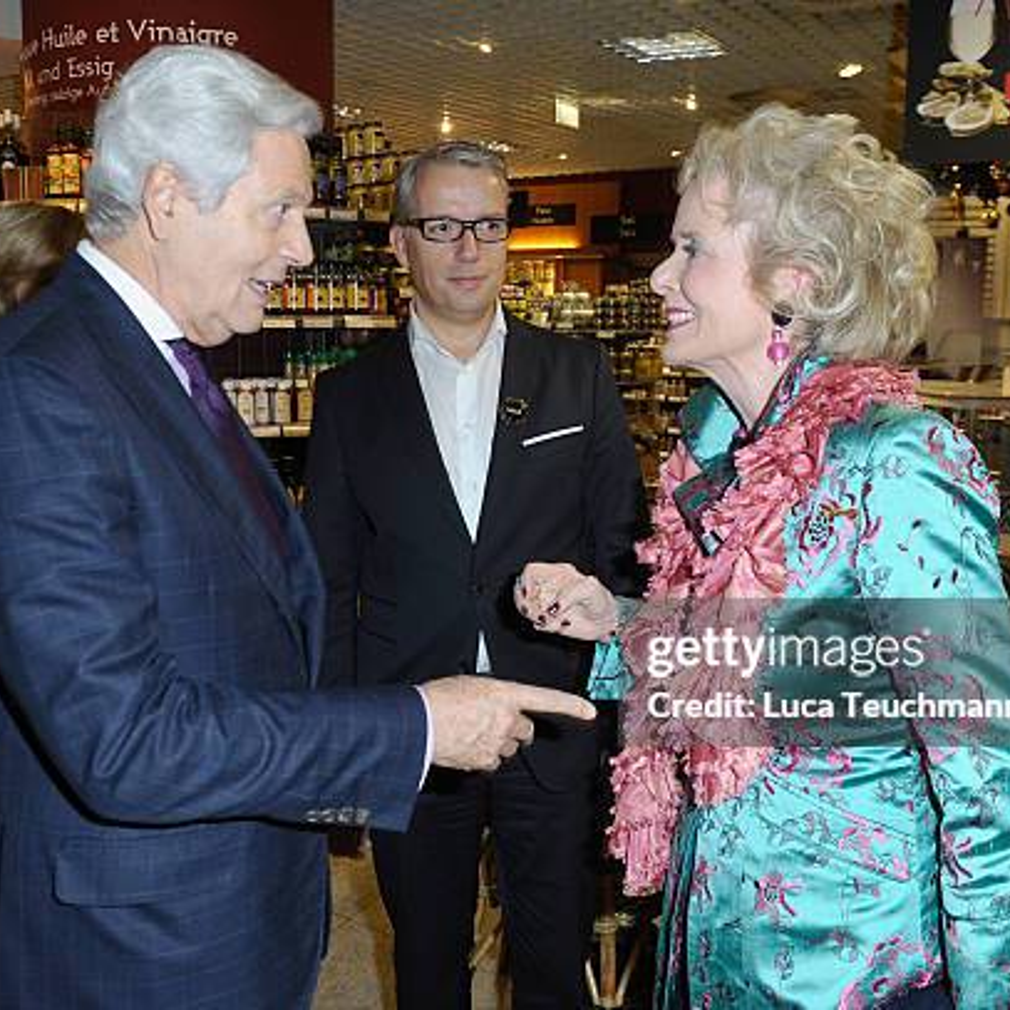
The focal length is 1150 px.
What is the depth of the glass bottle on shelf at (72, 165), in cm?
468.0
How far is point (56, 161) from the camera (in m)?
4.72
